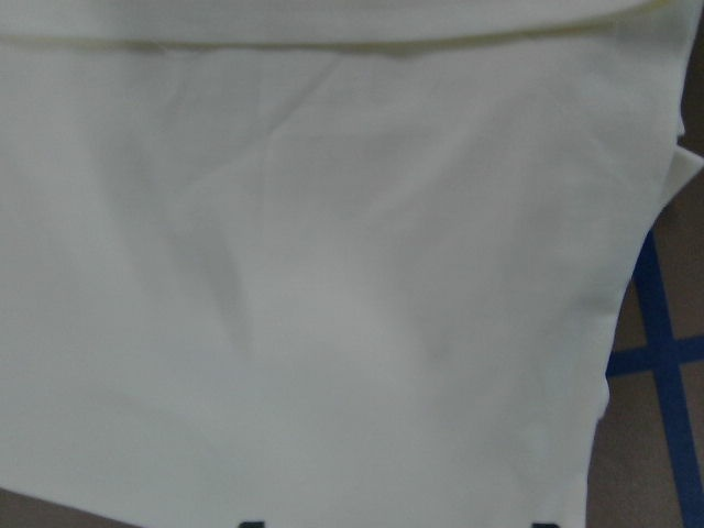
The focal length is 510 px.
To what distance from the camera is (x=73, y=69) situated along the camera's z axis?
0.231m

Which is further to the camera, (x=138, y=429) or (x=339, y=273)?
(x=138, y=429)

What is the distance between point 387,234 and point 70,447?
0.192m

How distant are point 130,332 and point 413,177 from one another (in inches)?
5.94

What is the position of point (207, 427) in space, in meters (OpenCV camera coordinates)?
(-0.068, 0.077, 0.238)

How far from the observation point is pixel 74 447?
255mm

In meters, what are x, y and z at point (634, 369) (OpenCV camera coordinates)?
(0.113, 0.043, 0.204)

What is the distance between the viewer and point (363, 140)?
0.695ft

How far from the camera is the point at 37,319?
251 mm

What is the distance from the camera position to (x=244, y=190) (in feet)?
0.734

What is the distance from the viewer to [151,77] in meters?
0.225

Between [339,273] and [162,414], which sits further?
[162,414]

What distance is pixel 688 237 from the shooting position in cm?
19.5

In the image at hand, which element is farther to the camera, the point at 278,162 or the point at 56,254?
the point at 56,254

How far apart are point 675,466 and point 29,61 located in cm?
33.3

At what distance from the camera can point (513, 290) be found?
0.207m

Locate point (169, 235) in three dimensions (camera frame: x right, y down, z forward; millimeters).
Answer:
(-84, -12, 233)

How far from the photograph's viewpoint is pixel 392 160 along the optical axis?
0.211 metres

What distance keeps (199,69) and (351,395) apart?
0.157 m

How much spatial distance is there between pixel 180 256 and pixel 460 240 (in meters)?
0.126

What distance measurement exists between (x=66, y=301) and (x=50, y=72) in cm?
10.8
